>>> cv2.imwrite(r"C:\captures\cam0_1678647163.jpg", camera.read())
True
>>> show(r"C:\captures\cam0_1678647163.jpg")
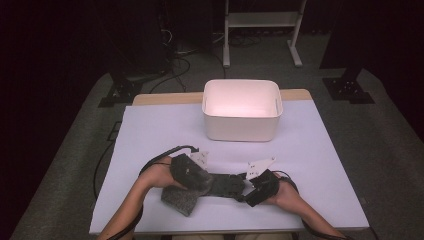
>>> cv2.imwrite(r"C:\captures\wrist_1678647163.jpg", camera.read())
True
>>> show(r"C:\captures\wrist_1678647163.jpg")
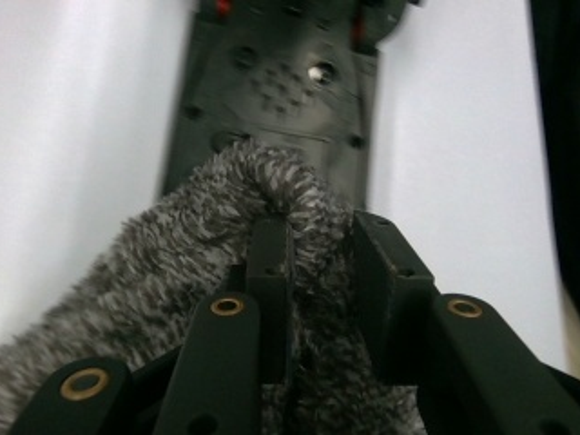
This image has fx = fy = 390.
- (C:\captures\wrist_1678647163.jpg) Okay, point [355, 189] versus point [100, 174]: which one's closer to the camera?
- Point [355, 189], by the look of it.
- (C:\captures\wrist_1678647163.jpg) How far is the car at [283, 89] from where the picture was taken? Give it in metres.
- Close to 0.126 m.
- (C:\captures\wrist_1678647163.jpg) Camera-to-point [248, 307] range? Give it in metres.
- That's 0.068 m.
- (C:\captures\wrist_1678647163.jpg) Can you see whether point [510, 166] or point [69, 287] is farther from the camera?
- The farther one is point [510, 166].
